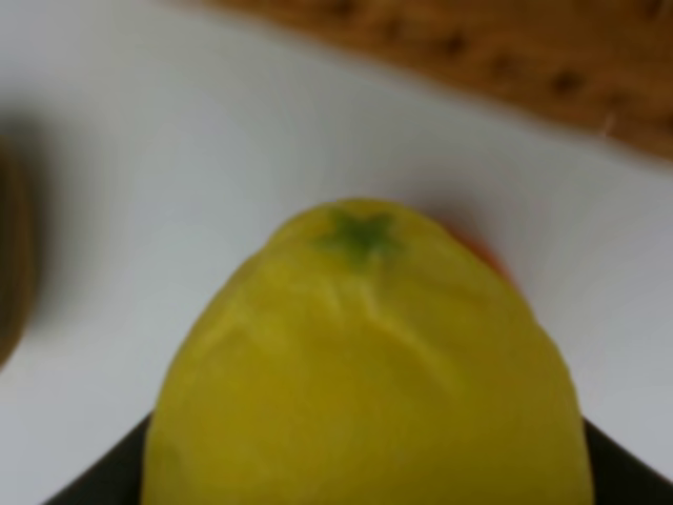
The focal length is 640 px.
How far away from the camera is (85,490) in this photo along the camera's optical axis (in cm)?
10.1

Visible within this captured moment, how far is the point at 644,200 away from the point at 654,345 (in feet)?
0.187

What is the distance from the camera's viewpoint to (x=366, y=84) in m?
0.231

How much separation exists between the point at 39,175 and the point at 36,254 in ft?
0.099

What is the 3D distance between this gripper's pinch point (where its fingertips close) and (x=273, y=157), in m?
0.137

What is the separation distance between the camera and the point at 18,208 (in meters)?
0.211

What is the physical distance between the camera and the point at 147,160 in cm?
23.8

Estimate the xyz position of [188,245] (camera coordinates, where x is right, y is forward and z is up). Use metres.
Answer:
(-0.057, 0.245, 0.003)

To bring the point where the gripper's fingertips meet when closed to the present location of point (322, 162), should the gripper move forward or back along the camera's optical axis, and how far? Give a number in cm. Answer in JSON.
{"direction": "forward", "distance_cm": 11.7}

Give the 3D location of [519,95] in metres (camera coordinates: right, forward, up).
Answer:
(0.062, 0.220, 0.054)

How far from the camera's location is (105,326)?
252 mm

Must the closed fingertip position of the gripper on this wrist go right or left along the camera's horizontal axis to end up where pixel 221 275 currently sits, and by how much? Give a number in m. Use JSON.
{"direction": "left", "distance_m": 0.048}

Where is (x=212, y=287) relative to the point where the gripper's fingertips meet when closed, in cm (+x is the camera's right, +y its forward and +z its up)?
(-5.1, 12.8, 1.7)

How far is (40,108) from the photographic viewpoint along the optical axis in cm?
23.4

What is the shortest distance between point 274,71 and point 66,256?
0.105 metres

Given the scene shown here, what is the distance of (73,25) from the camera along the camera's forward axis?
9.00 inches

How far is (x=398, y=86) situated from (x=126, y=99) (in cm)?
9.8

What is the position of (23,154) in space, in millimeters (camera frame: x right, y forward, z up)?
(-116, 238, 37)

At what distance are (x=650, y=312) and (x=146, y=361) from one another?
0.196 m

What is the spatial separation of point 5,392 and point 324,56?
182 mm

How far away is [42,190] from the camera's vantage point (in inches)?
9.50

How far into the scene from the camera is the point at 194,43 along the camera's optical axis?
0.753 ft
